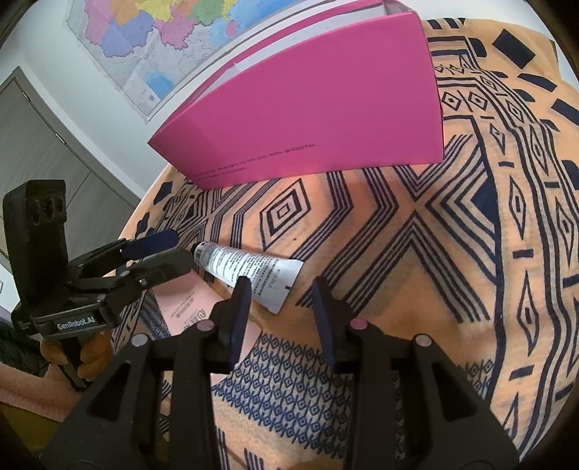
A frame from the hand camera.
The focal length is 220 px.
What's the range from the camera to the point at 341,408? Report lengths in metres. 0.079
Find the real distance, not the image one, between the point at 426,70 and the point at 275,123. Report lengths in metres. 0.110
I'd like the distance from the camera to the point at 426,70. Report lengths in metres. 0.075
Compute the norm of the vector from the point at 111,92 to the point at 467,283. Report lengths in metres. 0.990
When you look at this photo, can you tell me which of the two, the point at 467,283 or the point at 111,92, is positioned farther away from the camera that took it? point at 111,92
